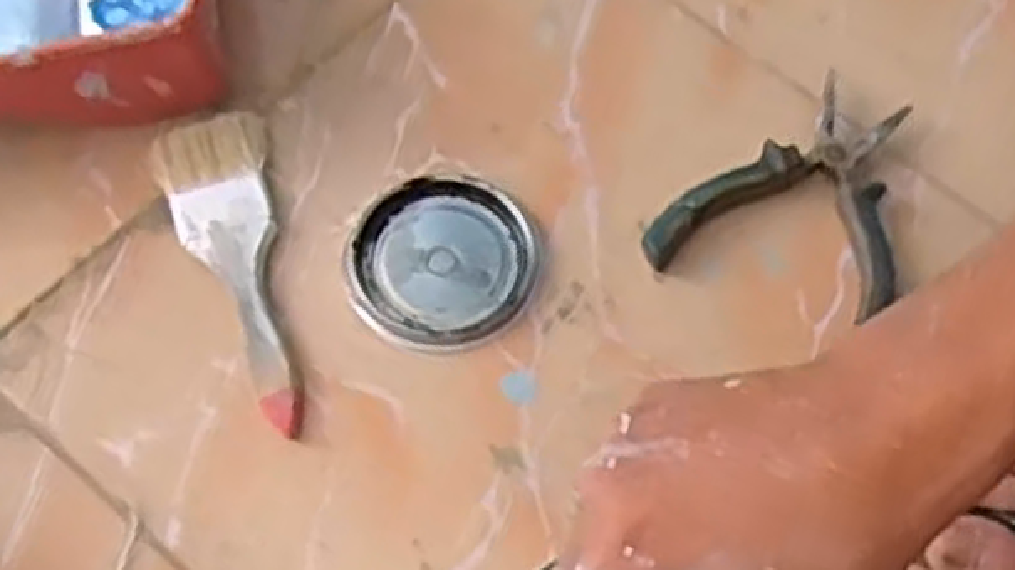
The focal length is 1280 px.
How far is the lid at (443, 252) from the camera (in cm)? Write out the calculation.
Opposite edges: (345, 263), (542, 263)
True span: about 10.0 cm
Span in pixels = 542 - 345 = 197 px
Depth = focal length * true span / span in pixels = 1280 * 10.0 / 197 = 65.0 cm
